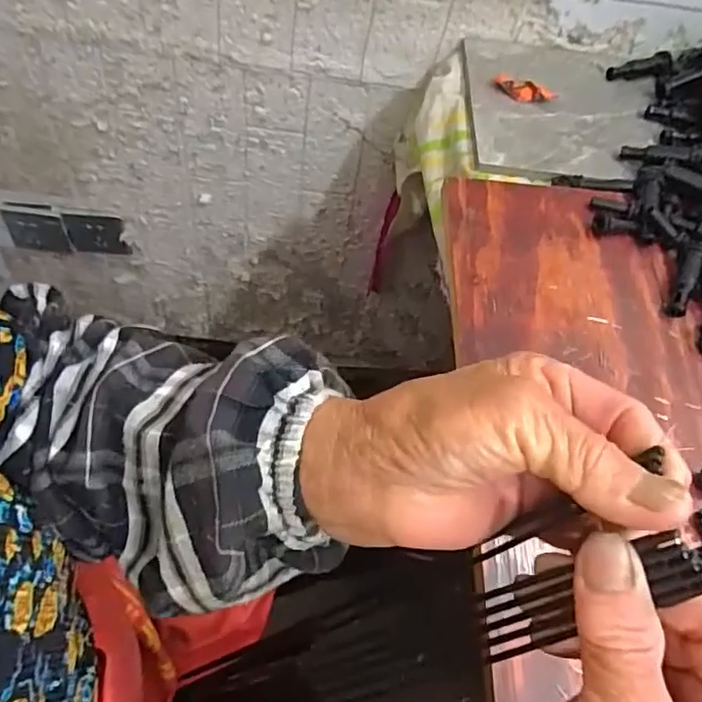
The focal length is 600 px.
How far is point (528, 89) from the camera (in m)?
0.59
